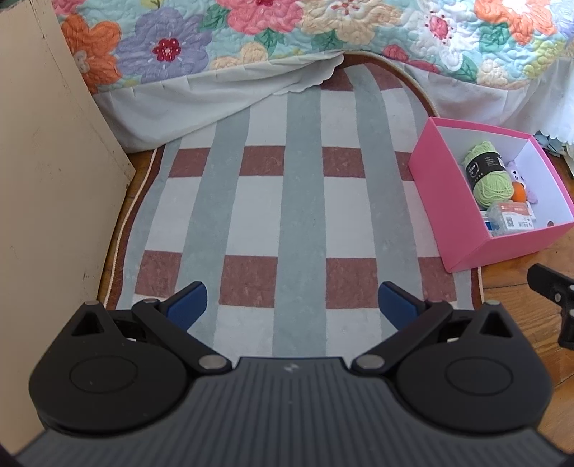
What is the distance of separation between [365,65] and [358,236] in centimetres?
31.4

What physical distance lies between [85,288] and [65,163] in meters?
0.17

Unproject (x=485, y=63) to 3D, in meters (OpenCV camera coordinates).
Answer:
(0.323, -0.261, 0.293)

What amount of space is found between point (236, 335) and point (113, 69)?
44.1 centimetres

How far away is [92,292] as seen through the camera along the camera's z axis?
303 mm

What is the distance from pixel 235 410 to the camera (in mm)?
44

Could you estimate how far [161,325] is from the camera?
74 mm

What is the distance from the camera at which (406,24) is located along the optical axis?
28.8cm

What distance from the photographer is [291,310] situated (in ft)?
1.02

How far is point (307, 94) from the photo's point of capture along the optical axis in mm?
471

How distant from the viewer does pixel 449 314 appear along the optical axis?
0.08 metres

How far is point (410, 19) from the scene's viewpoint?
11.06 inches

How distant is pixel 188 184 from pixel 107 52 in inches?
10.66

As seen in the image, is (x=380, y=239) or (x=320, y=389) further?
(x=380, y=239)

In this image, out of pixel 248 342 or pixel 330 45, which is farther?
pixel 330 45

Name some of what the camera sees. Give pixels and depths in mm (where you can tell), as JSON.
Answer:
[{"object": "cream cabinet", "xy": [47, 180]}, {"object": "rug", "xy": [287, 201], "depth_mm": 391}]

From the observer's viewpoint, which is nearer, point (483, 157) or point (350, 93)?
point (483, 157)

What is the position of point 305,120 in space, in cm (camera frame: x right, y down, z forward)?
(2.9, -18.5, 47.0)
